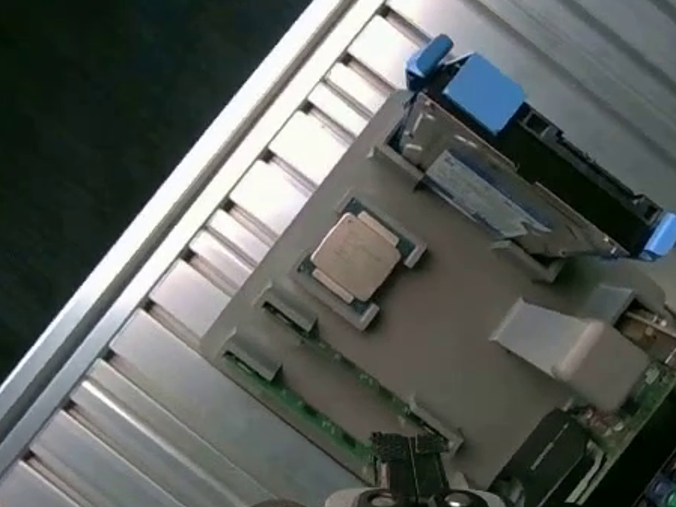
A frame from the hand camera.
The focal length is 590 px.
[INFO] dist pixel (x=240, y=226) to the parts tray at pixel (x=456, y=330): 150 millimetres
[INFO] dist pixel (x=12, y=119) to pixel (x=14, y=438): 1073 millimetres
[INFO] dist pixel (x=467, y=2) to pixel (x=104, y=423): 354 millimetres
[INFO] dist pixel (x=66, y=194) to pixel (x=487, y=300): 1108 millimetres
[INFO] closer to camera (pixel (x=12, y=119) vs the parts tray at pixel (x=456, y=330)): the parts tray at pixel (x=456, y=330)
